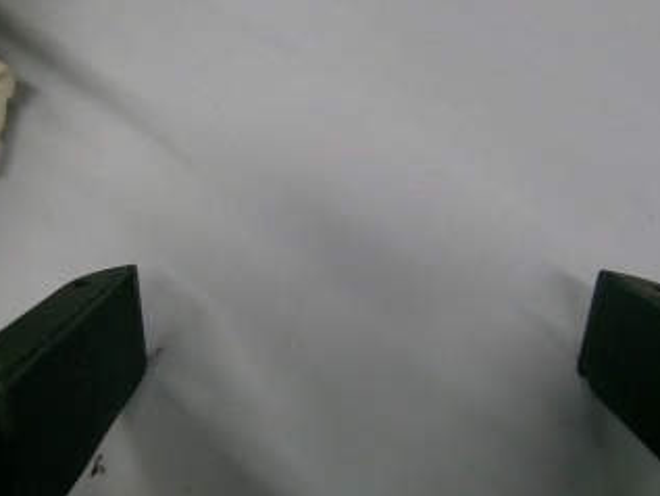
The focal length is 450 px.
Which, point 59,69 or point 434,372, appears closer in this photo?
point 434,372

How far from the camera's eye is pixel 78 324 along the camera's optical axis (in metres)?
0.063

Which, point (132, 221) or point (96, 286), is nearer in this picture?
point (96, 286)

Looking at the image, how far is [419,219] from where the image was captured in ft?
0.375

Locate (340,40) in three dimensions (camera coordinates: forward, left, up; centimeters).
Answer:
(14.0, -0.3, 6.4)

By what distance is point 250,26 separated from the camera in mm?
142

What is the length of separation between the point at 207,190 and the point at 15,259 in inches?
2.05

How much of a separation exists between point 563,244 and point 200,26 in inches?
4.87

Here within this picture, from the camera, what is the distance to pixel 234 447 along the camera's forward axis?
96 millimetres

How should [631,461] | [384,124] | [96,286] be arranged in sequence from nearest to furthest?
[96,286]
[631,461]
[384,124]

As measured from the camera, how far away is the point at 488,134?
0.413 feet

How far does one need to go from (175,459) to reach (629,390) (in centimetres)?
8.8

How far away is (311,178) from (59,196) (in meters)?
0.069

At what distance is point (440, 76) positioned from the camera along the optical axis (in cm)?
13.5

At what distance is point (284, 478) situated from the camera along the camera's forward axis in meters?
0.095

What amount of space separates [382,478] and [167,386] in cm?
5.1

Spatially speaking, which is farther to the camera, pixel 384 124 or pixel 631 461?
pixel 384 124

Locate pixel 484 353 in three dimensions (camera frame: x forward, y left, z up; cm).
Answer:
(10.2, -3.4, -2.3)

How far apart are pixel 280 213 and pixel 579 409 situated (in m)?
0.081

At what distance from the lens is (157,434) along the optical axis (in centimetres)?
9.8

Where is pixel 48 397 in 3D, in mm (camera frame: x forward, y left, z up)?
(57, 36, -19)

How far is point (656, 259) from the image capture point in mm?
111

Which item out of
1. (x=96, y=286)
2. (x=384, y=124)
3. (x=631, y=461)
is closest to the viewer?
(x=96, y=286)
